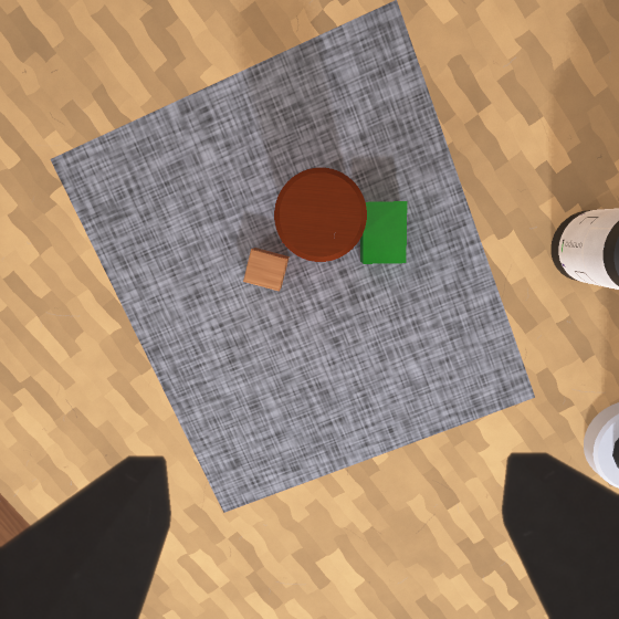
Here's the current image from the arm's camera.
- the block @ x=265, y=269 side relative to gripper (left/right): left
- depth to the can (inches): 12.7
- gripper tip distance to the block @ x=385, y=233 (inches): 13.3
- the block @ x=265, y=269 depth from viewpoint (inches): 16.7
- the point at x=432, y=381 distance from fingertips (inches): 15.5
- the point at x=343, y=489 camera range (inches): 19.4
